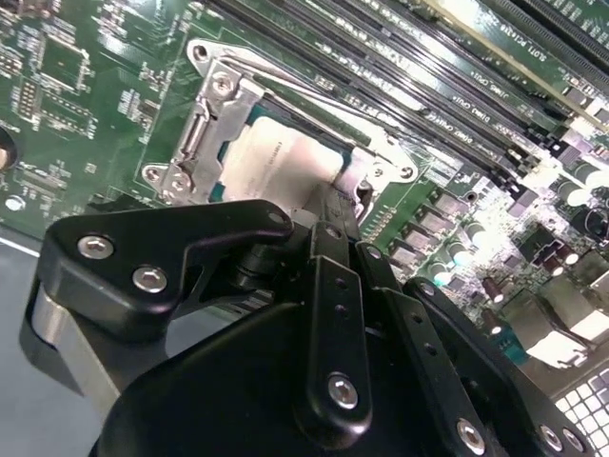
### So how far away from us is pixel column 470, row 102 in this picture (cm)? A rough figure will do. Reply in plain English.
From the viewpoint of this photo, pixel column 470, row 102 is 14 centimeters away.

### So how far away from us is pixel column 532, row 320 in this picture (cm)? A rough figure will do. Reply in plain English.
From the viewpoint of this photo, pixel column 532, row 320 is 18 centimeters away.

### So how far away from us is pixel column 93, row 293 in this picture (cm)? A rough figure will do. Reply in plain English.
From the viewpoint of this photo, pixel column 93, row 293 is 7 centimeters away.

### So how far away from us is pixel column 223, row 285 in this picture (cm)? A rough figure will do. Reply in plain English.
From the viewpoint of this photo, pixel column 223, row 285 is 11 centimeters away.

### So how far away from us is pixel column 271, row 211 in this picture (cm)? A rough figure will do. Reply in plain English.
From the viewpoint of this photo, pixel column 271, row 211 is 12 centimeters away.

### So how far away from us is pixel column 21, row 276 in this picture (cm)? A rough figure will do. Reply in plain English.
From the viewpoint of this photo, pixel column 21, row 276 is 17 centimeters away.

